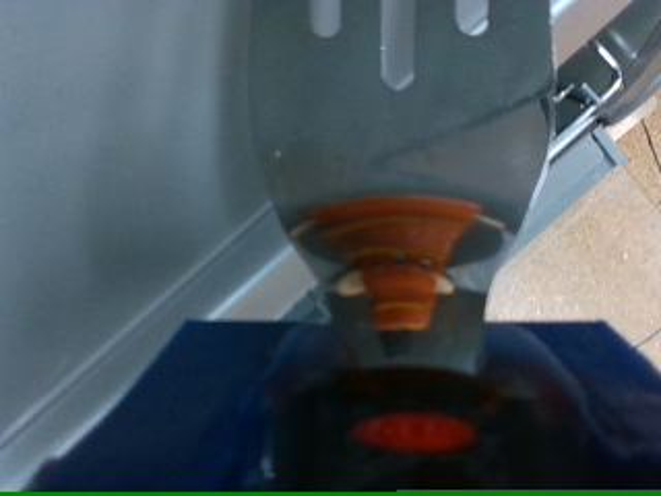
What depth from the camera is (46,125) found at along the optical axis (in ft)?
0.41

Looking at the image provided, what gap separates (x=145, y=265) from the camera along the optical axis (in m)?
0.13

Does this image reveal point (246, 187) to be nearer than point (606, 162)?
Yes

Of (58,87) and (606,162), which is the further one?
(606,162)

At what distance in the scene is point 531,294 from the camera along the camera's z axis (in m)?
0.37

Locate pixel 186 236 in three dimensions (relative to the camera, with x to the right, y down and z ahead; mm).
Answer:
(-31, -2, 125)

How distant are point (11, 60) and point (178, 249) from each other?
0.165 feet

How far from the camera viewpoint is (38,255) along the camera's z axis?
126mm

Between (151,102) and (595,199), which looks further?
(595,199)

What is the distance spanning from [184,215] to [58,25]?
0.05 m

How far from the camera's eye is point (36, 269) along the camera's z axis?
126 millimetres

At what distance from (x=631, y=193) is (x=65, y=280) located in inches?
13.16

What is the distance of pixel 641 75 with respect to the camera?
243 millimetres

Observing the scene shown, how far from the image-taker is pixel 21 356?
12.5 cm

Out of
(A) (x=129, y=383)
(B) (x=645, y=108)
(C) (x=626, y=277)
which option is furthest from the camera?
(C) (x=626, y=277)

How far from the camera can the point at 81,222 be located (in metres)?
0.13

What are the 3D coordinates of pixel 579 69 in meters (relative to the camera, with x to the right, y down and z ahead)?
(0.093, -0.069, 0.248)

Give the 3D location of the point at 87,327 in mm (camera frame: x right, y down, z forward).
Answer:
(-50, 16, 125)

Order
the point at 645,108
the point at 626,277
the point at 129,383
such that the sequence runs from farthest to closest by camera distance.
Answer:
the point at 626,277 > the point at 645,108 > the point at 129,383

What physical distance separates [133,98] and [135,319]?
44 mm

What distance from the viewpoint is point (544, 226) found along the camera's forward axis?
30.5 centimetres

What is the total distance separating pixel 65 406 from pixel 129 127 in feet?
0.19

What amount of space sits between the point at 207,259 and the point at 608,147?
241 millimetres
